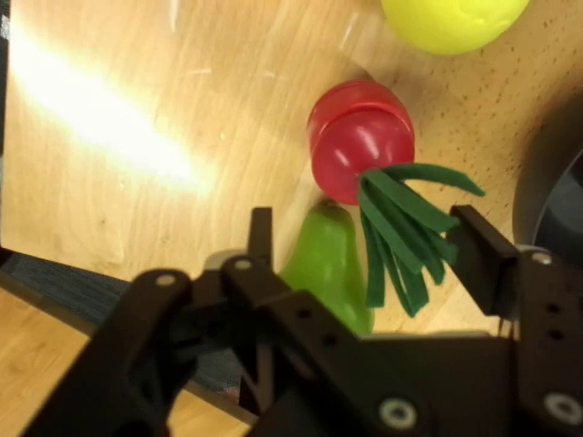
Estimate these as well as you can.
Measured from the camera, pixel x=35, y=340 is 20 in away.
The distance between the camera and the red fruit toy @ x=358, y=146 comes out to 7 in.
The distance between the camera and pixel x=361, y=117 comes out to 7 in.
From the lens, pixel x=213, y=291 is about 4 in away.
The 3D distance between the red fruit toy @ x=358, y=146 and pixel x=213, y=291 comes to 4 in.
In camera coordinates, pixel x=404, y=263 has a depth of 6 in.
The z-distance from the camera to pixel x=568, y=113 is 8 in.
